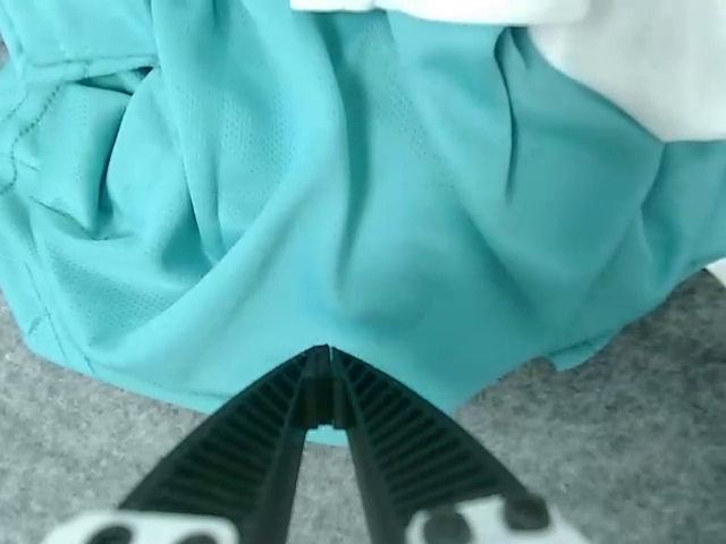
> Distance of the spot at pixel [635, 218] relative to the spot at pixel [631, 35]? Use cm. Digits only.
4.0
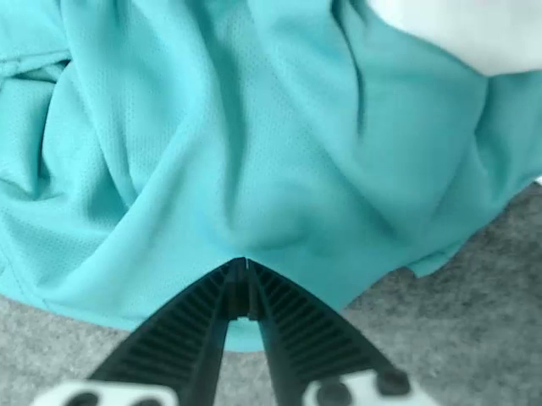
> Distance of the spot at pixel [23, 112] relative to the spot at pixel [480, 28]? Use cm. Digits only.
13.8
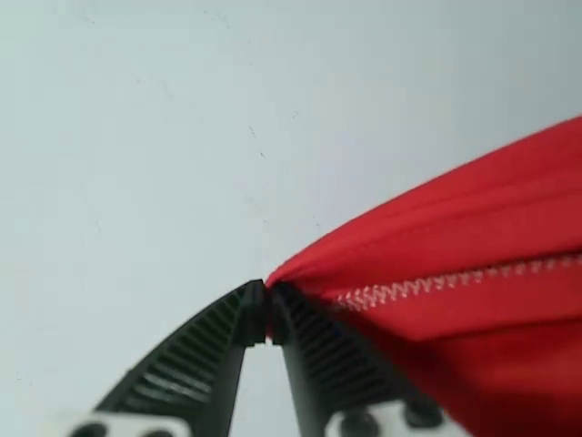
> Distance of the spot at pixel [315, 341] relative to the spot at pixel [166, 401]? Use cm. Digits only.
3.7
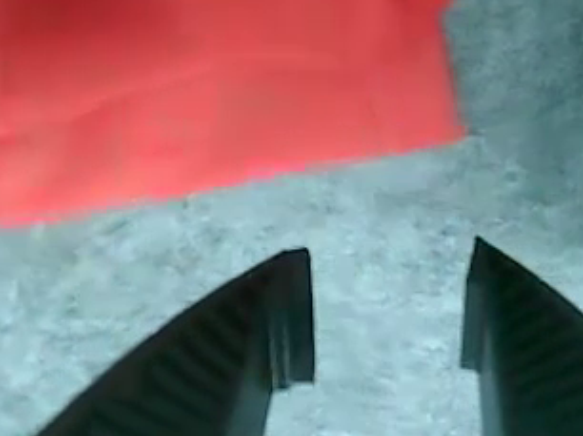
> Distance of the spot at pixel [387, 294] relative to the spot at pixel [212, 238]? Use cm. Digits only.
4.1
